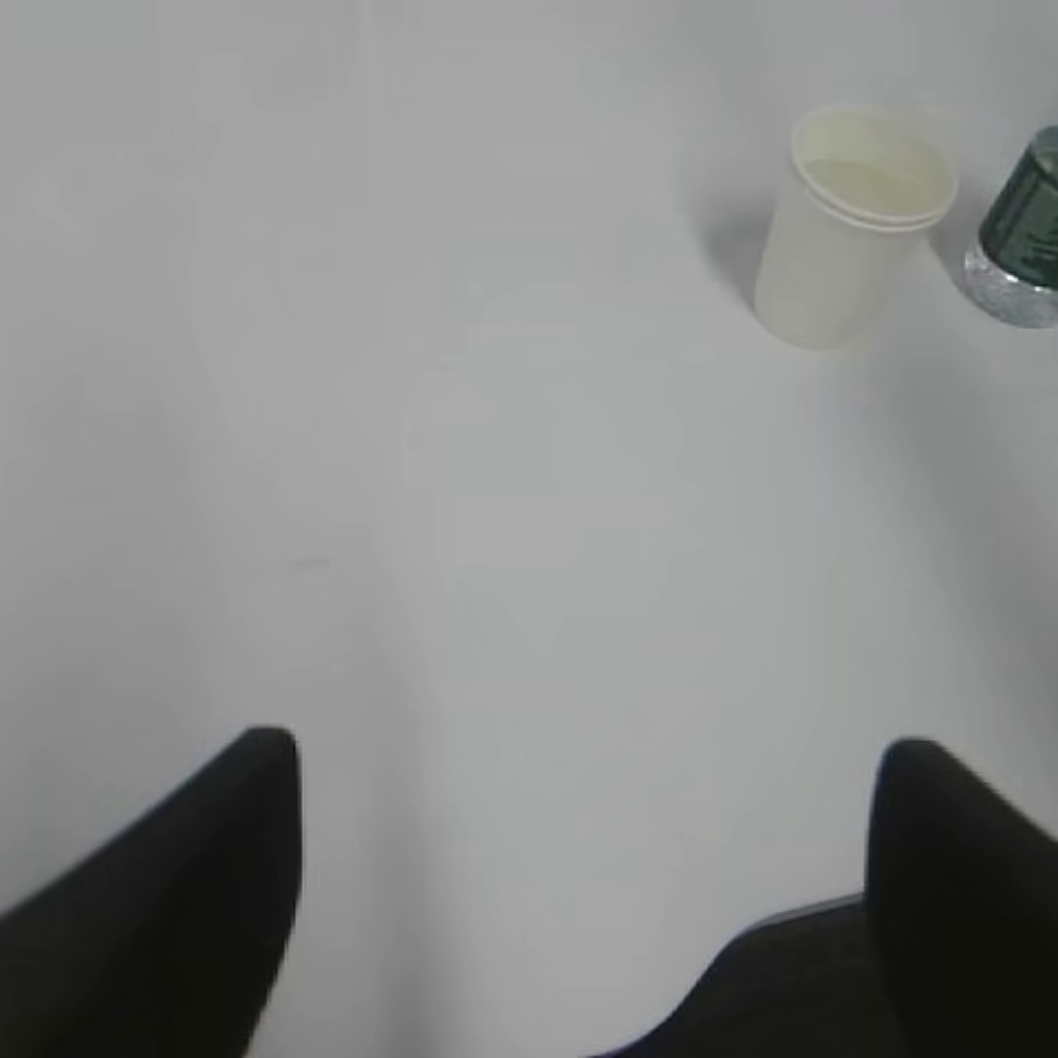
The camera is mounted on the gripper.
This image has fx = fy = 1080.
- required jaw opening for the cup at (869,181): 6 cm.
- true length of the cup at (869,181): 10 cm.
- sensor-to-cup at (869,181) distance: 44 cm.
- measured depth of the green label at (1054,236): 47 cm.
